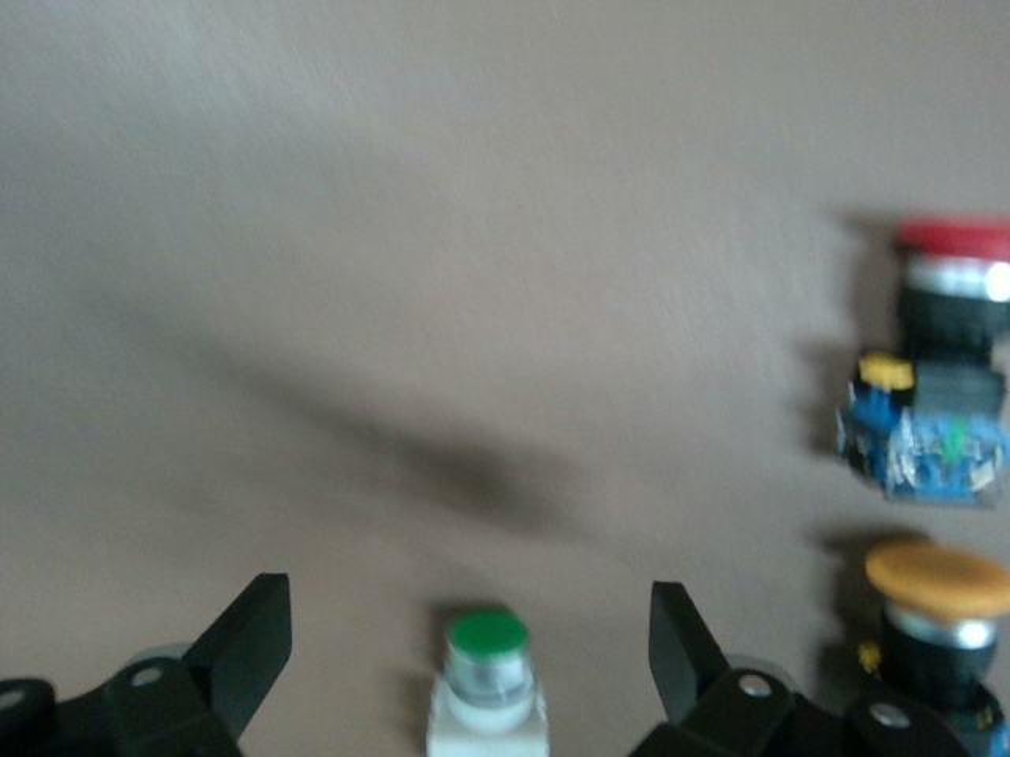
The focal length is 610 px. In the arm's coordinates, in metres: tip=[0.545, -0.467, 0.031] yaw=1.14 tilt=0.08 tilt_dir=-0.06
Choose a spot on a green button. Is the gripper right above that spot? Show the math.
Green button: pixel (482, 631)
Going straight down, the gripper lands at: (475, 555)
Offset right in the picture ≈ 0.001 m
Offset up in the picture ≈ -0.022 m
Picture right, in the arm's axes = (cos(yaw), sin(yaw)) = (cos(1.14), sin(1.14)) = (0.418, 0.909)
Picture up, in the arm's axes = (-sin(yaw), cos(yaw)) = (-0.909, 0.418)
Move = offset right · picture right + offset up · picture up = 0.001 · (0.418, 0.909) + (-0.022) · (-0.909, 0.418) = (0.020, -0.008) m
Target = tip + move = (0.545, -0.467) + (0.020, -0.008) = (0.565, -0.475) m
Length of the move = √(0.020² + (-0.008)²) = 0.022 m
Lined up (within 0.02 m)? 0.022 ≥ 0.02, so no
